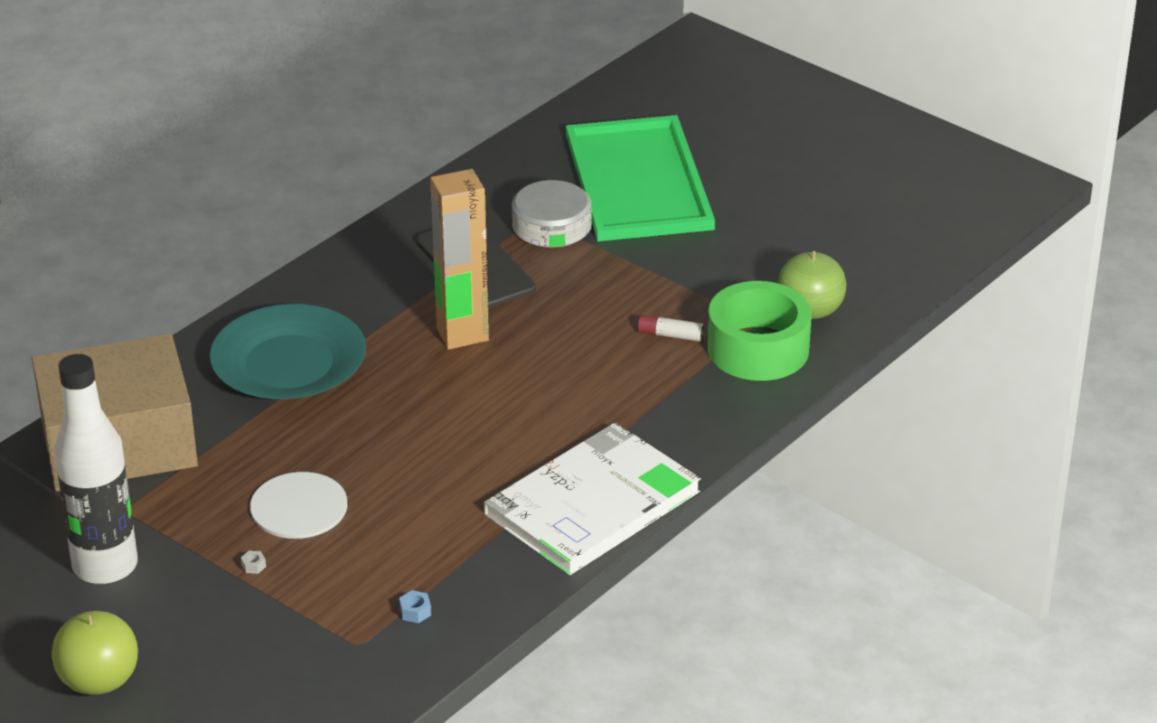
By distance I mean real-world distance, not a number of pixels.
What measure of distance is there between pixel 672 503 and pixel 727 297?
10.93 inches

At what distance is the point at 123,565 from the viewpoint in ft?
8.102

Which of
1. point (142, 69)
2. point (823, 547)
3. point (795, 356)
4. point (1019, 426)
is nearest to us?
point (795, 356)

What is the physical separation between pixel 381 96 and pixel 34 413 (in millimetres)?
916

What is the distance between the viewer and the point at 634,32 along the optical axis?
14.766ft

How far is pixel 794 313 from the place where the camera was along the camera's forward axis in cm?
273.3

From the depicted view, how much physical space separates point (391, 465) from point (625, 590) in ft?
2.882

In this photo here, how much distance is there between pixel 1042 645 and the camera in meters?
3.344

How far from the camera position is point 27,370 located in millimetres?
3782

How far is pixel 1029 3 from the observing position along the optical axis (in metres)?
2.920

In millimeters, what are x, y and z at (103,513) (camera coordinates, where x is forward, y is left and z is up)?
(2422, 426, -136)

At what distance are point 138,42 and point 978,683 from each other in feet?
6.333

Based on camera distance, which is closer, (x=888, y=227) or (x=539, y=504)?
(x=539, y=504)

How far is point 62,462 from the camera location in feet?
7.845

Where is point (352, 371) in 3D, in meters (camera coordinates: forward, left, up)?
(2.687, 0.225, -0.010)

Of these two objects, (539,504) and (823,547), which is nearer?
(539,504)

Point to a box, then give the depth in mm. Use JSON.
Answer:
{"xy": [129, 402], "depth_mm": 2553}

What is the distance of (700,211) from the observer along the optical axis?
2.933 m
